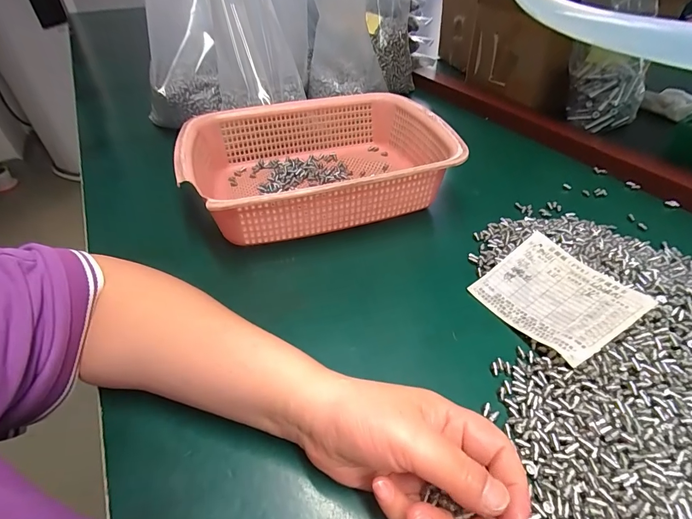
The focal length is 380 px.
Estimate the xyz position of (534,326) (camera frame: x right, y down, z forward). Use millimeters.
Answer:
(154, 55, 308)

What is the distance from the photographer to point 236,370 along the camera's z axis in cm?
23.0

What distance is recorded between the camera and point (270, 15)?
0.581m

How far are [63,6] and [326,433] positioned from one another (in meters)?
2.456

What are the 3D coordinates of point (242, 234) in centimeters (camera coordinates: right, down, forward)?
(-10.4, -2.6, 37.7)

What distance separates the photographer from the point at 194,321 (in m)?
0.254

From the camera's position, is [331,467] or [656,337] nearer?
[331,467]

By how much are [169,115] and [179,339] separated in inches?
18.82

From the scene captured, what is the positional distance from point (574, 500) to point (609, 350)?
0.118m

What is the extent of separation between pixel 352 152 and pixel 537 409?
412 millimetres

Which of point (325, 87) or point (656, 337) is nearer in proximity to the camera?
point (656, 337)

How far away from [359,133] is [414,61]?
0.359 m

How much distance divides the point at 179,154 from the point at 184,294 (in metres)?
0.190

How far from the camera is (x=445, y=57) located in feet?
2.906

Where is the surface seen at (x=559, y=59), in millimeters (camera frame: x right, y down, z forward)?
(317, -296, 559)

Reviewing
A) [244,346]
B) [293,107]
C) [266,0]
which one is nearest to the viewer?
[244,346]

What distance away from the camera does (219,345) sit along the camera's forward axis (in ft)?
0.790

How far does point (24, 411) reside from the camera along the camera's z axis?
23.6 centimetres

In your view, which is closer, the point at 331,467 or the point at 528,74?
the point at 331,467

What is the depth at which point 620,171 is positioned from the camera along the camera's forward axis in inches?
18.91

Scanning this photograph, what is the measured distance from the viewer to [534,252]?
35.0 centimetres

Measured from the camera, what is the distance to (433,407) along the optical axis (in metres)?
0.210

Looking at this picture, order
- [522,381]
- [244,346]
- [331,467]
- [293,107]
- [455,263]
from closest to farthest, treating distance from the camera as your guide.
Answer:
1. [331,467]
2. [244,346]
3. [522,381]
4. [455,263]
5. [293,107]
